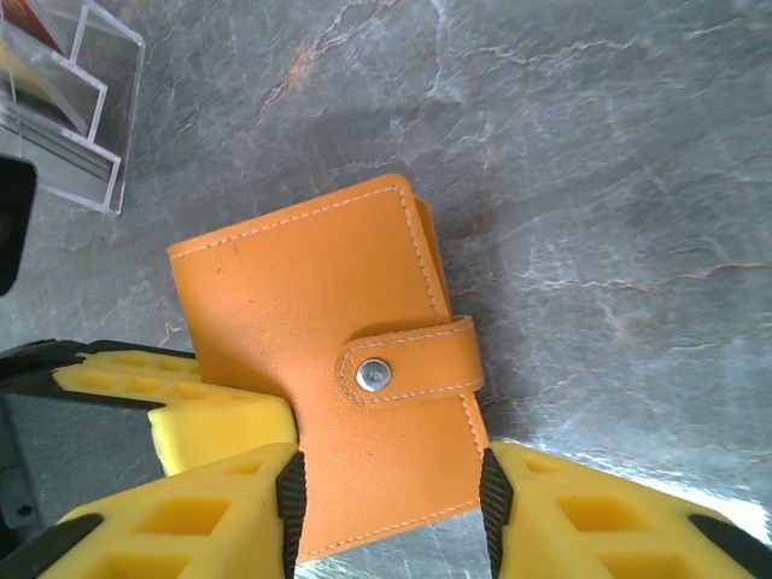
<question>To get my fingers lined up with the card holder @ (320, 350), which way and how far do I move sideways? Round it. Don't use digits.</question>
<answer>two centimetres left</answer>
